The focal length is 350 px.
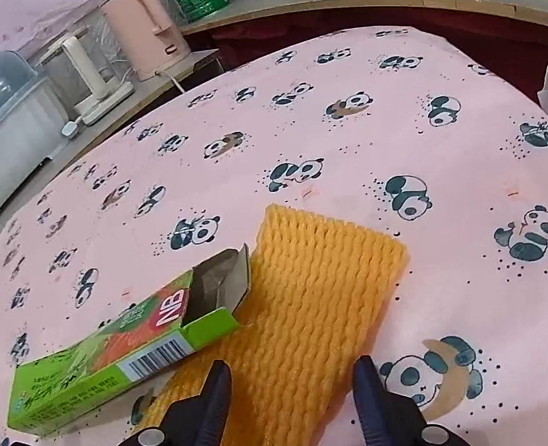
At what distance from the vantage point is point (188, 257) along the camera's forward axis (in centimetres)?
20.1

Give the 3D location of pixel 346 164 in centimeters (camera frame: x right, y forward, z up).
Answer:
(4.2, 20.1, 3.4)

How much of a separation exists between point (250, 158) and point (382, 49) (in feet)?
0.567

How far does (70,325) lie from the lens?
0.682 feet

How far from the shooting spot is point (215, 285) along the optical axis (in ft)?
0.427

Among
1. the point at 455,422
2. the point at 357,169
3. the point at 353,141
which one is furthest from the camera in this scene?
the point at 353,141

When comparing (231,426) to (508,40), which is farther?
(508,40)

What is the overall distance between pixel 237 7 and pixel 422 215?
2.536ft

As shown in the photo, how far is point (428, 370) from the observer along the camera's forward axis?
0.347ft

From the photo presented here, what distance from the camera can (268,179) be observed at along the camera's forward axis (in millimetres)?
222

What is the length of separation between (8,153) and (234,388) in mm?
778

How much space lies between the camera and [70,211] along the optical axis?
35.0cm

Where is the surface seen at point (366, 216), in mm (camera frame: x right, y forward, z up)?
(44, 166, 4)

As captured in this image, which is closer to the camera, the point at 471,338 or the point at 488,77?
the point at 471,338

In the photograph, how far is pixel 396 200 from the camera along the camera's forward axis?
0.547ft

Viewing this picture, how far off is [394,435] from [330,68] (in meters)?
0.309

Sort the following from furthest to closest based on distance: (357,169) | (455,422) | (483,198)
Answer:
(357,169)
(483,198)
(455,422)

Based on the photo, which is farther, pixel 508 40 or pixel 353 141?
pixel 508 40

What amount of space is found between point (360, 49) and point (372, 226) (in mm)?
235

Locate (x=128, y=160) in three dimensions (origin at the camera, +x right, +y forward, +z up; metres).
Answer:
(-0.158, 0.361, 0.073)

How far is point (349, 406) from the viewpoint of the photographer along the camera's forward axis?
10.9cm

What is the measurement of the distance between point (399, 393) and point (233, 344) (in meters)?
0.066

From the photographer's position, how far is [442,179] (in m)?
0.164
